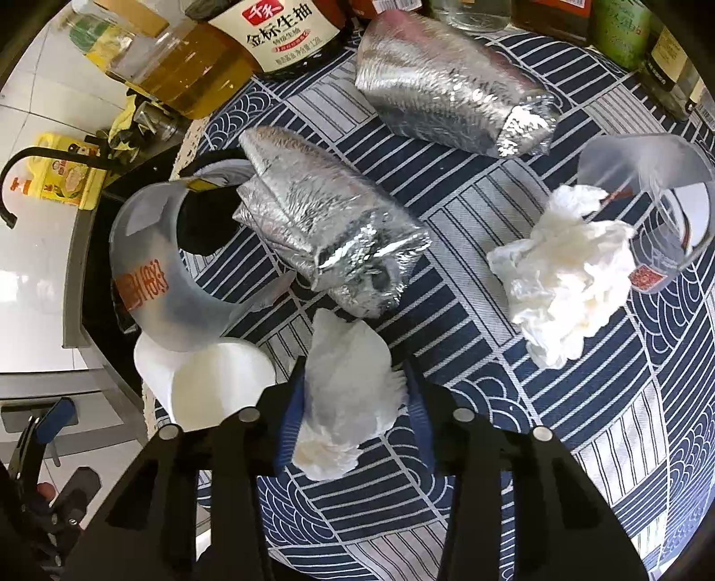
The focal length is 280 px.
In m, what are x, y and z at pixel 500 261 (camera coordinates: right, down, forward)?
(0.064, -0.015, 0.106)

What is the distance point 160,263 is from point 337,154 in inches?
4.84

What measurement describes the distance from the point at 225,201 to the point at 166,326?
0.087 metres

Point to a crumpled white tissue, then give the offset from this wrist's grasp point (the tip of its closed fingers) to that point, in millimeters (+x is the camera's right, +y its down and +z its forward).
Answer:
(346, 396), offset (-3, 4, -22)

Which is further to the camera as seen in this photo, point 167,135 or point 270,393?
point 167,135

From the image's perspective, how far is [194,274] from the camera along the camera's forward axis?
7.76 inches

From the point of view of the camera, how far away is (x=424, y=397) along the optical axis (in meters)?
0.089

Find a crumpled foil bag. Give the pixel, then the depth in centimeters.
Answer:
[322,228], 9.9 centimeters

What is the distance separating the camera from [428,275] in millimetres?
132

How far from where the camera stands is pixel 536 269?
0.087 metres

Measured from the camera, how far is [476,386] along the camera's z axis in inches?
4.71

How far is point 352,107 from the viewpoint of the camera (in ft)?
0.497

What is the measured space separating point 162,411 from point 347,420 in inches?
9.16

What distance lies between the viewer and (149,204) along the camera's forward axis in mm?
99

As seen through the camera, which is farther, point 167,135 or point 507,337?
point 167,135

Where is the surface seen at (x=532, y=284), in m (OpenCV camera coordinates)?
(0.067, -0.004, 0.087)

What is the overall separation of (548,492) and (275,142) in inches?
6.09

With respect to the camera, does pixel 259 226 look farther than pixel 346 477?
No

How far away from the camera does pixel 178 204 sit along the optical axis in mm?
135
